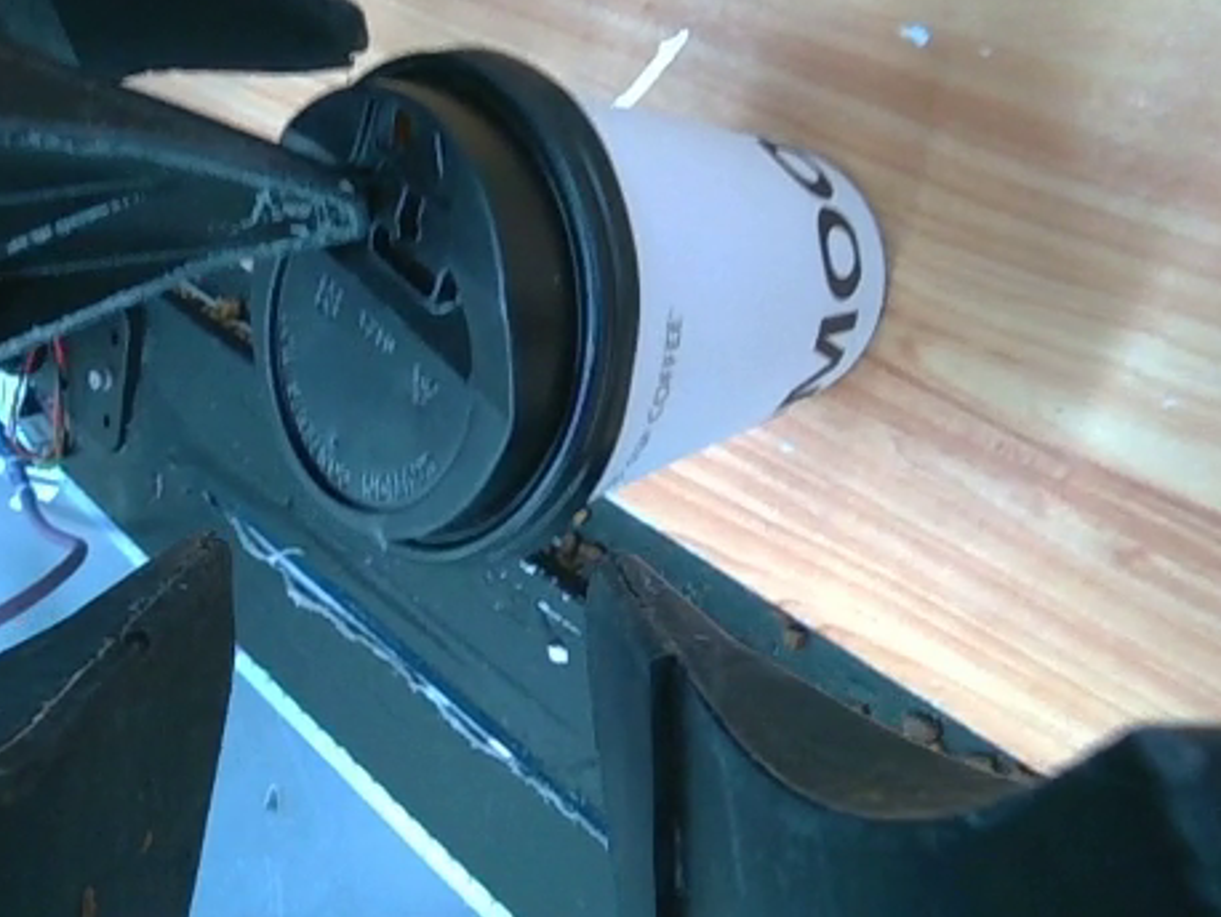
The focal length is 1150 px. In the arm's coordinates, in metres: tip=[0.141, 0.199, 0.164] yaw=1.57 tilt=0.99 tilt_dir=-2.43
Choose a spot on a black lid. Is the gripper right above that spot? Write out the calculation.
Black lid: at (419, 326)
Going straight down, the gripper lands at: (919, 405)
Error right in the image ≈ -0.032 m
Error up in the image ≈ 0.026 m
Image right, in the arm's axes = (cos(yaw), sin(yaw)) = (cos(1.57), sin(1.57)) = (0.001, 1.000)
Image up, in the arm's axes = (-sin(yaw), cos(yaw)) = (-1.000, 0.001)
Move = error right · image right + error up · image up = -0.032 · (0.001, 1.000) + 0.026 · (-1.000, 0.001) = (-0.026, -0.032) m
Goal = tip + move = (0.141, 0.199) + (-0.026, -0.032) = (0.115, 0.167) m
Length of the move = √((-0.026)² + (-0.032)²) = 0.041 m
Lined up (within 0.02 m)? 0.041 ≥ 0.02, so no
